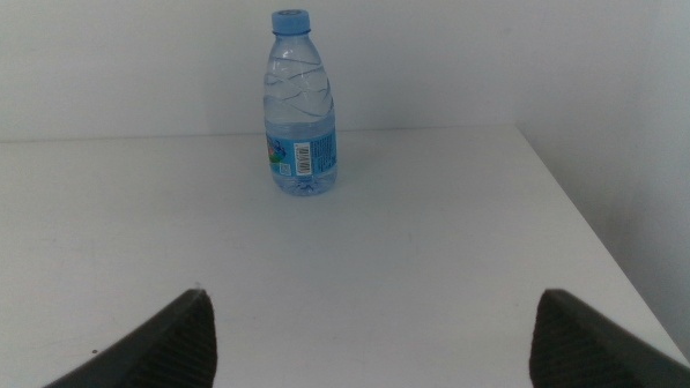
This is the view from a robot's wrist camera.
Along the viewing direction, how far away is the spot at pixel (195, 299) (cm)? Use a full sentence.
From the viewpoint of this photo, the spot at pixel (195, 299) is 10.8 centimetres away.
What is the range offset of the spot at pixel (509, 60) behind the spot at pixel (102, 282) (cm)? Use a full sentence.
The front-to-back separation from the spot at pixel (102, 282) back to the spot at pixel (509, 60) is 20.4 centimetres.
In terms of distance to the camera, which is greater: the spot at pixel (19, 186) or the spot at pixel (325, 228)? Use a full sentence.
Measured from the camera, the farther of the spot at pixel (19, 186) and the spot at pixel (325, 228) is the spot at pixel (19, 186).
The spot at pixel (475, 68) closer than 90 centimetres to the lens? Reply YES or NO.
YES.
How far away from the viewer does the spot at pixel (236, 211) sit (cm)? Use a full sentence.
Measured from the camera, the spot at pixel (236, 211) is 48.3 centimetres away.
